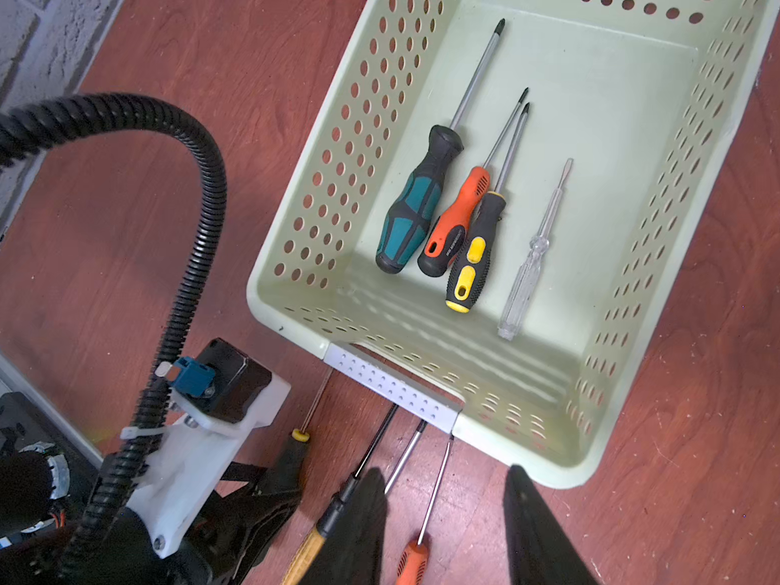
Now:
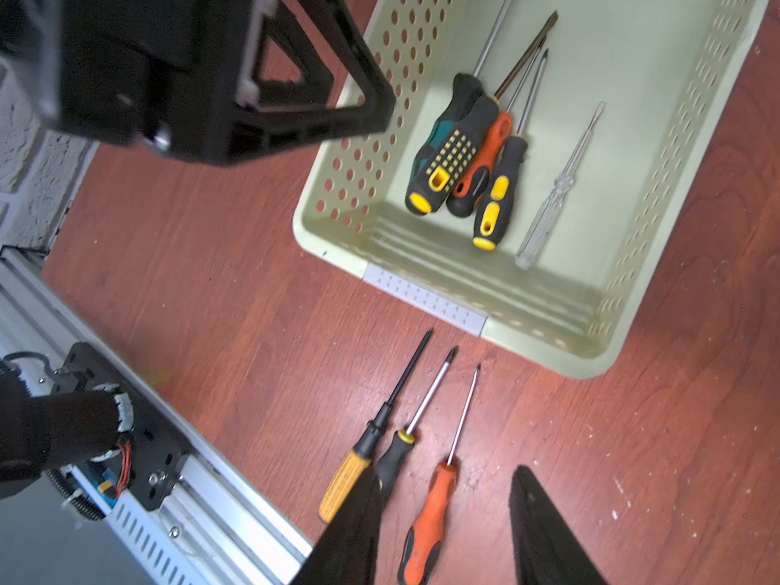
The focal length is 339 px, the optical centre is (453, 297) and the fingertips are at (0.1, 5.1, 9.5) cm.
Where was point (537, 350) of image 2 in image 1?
[512, 452]
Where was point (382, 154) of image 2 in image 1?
[351, 206]
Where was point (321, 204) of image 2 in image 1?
[280, 268]
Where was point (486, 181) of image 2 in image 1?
[460, 241]
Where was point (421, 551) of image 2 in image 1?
out of view
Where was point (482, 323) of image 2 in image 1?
[453, 419]
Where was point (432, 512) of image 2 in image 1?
out of view
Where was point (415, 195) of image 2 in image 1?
[385, 254]
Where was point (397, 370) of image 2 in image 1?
[366, 436]
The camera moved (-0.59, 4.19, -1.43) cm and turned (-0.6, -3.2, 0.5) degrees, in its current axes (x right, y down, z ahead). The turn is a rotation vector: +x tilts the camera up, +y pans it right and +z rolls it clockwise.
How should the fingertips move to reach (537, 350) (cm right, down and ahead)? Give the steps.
Same point in image 1: (512, 452)
Lens distortion: small
With the camera's turn undone = (512, 452) rotated by (0.6, 3.2, -0.5) degrees = (533, 449)
Disparity in y = 449 - 350 = 99 px
Pixels from centre = 449 - 297 = 152 px
Depth = (focal length · move down - pixels from centre · move ahead) / disparity = (339 · 4.19 - 152 · (-1.43)) / 99 = (1420.41 - (-217.36)) / 99 = 1637.77 / 99 = 16.5 cm
Right of the camera ≈ 4.1 cm
Down from the camera ≈ 2.4 cm
Offset = (right, down, depth) - fingertips = (4.1, 2.4, 16.5) - (0.1, 5.1, 9.5) = (4.0, -2.7, 7.0) cm
Between the fingers? no
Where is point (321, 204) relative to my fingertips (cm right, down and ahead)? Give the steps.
Same point in image 1: (280, 268)
Lens distortion: small, but non-square pixels can throw off triangulation
Depth by eye ≈ 24.1 cm
Right of the camera ≈ -9.3 cm
Down from the camera ≈ -6.1 cm
Offset = (right, down, depth) - fingertips = (-9.3, -6.1, 24.1) - (0.1, 5.1, 9.5) = (-9.4, -11.2, 14.6) cm
Between the fingers? no
